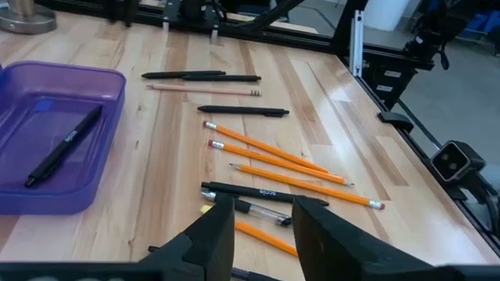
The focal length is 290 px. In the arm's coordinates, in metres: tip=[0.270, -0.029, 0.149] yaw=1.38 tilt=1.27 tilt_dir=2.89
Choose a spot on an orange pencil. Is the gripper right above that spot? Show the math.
Orange pencil: pixel (270, 148)
Where the gripper would land: below the image
Error right in the image ≈ 0.056 m
Error up in the image ≈ 0.234 m
Image right, in the arm's axes = (cos(yaw), sin(yaw)) = (cos(1.38), sin(1.38)) = (0.190, 0.982)
Image up, in the arm's axes = (-sin(yaw), cos(yaw)) = (-0.982, 0.190)
Move = error right * image right + error up * image up = 0.056 * (0.190, 0.982) + 0.234 * (-0.982, 0.190) = (-0.219, 0.099) m
Goal = tip + move = (0.270, -0.029) + (-0.219, 0.099) = (0.051, 0.070) m
Distance to move = sqrt((-0.219)^2 + 0.099^2) = 0.240 m
Lined up (within 0.02 m)? 0.240 >= 0.02, so no
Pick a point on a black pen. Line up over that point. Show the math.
Black pen: pixel (45, 169)
Where the gripper would land: below the image
Error right in the image ≈ -0.176 m
Error up in the image ≈ 0.136 m
Image right, in the arm's axes = (cos(yaw), sin(yaw)) = (cos(1.38), sin(1.38)) = (0.190, 0.982)
Image up, in the arm's axes = (-sin(yaw), cos(yaw)) = (-0.982, 0.190)
Move = error right * image right + error up * image up = -0.176 * (0.190, 0.982) + 0.136 * (-0.982, 0.190) = (-0.167, -0.147) m
Goal = tip + move = (0.270, -0.029) + (-0.167, -0.147) = (0.103, -0.176) m
Distance to move = sqrt((-0.167)^2 + (-0.147)^2) = 0.222 m
Already lined up (within 0.02 m)? 0.222 >= 0.02, so no
